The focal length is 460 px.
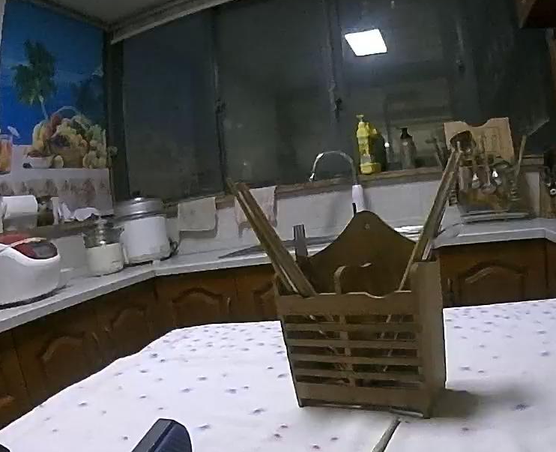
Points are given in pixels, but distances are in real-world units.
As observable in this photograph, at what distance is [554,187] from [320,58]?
1295 mm

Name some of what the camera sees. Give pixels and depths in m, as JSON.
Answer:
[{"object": "holder", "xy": [362, 334], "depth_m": 0.395}]

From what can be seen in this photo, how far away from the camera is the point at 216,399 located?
1.614ft

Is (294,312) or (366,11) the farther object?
(366,11)

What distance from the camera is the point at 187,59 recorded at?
8.226 ft

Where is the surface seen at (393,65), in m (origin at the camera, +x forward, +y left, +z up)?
(2.102, -0.525, 0.791)

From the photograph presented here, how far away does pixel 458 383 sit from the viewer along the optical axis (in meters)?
0.418

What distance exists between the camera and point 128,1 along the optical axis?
238.5cm

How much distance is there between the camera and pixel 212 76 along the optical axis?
2451 mm

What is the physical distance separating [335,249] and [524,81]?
189.2cm

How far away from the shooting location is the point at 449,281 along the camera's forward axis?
4.518 feet

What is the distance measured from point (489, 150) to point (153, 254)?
1.497 metres

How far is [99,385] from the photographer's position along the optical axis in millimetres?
584

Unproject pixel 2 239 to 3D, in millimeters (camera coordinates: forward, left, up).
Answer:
(1300, 899, -9)

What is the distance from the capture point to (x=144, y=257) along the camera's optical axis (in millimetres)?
2024

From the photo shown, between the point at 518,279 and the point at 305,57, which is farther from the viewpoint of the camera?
the point at 305,57

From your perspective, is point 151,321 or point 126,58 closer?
point 151,321

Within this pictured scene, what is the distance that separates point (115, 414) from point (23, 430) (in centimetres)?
12.5
